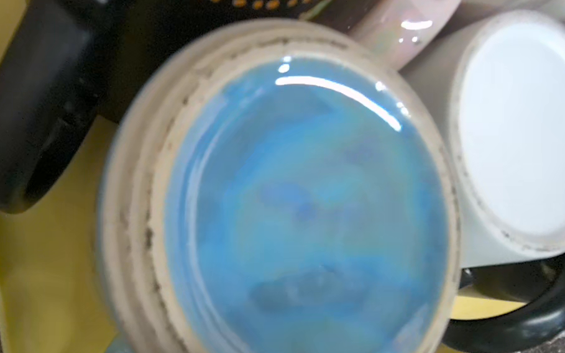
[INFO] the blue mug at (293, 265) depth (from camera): 8.3 centimeters.
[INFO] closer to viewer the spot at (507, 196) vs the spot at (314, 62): The spot at (314, 62).
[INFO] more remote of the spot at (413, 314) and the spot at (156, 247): The spot at (413, 314).
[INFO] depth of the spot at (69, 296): 15.7 centimeters.
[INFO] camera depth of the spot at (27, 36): 9.1 centimeters.
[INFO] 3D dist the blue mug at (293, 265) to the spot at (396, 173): 3.0 centimeters.
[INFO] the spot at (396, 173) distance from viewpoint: 9.4 centimeters.
